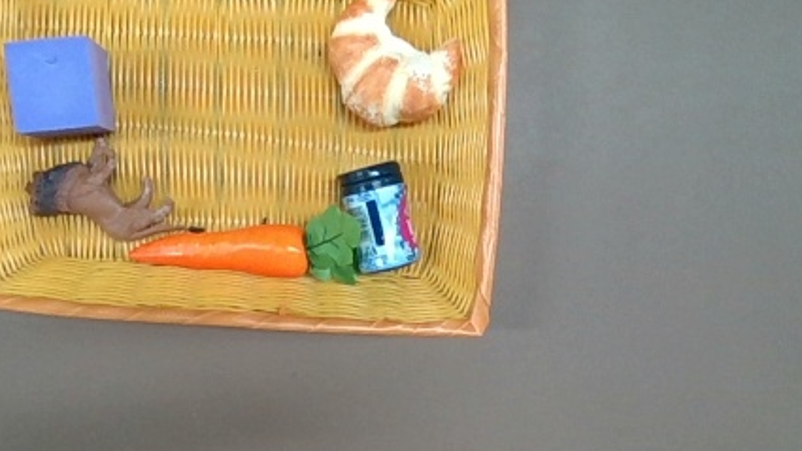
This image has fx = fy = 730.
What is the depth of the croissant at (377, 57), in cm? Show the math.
Physical size ≈ 9.6 cm
Opposite edges: (334, 28), (444, 102)
Size in pixels = √((444 − 334)² + (102 − 28)²) = 133 px
Depth = focal length × physical size / size in pixels = 730 × 9.6 / 133 = 52.7 cm
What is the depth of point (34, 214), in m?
0.570
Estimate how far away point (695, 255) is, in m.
0.592
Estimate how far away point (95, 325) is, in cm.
60.4
